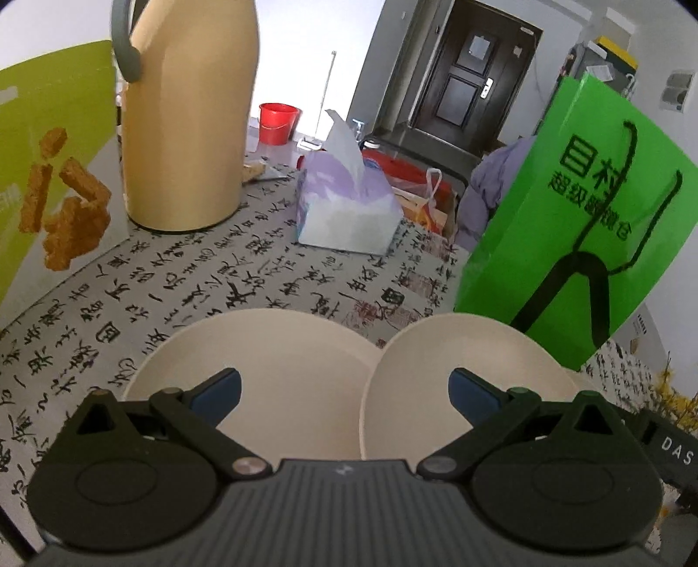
From where the camera stands, is the tissue box at [344, 209] or the tan jug at [188, 122] closer?

the tan jug

Guess how far the surface at [161, 315] is from the lens. Report lengths in mm. Roughly is fine.

245 mm

How much distance separates the camera from the surface at [505, 170], in mm? Roughly is fine.

839 mm

ok so the surface at [125, 145] and the surface at [289, 15], which one is further away from the camera in this shot

the surface at [289, 15]

What distance separates the surface at [605, 234] from the camera, in mm? Roughly is fine.

232 mm

Guess how far the surface at [577, 437] is from the lens. Report lengths in mm. Roughly is fine.

60 mm

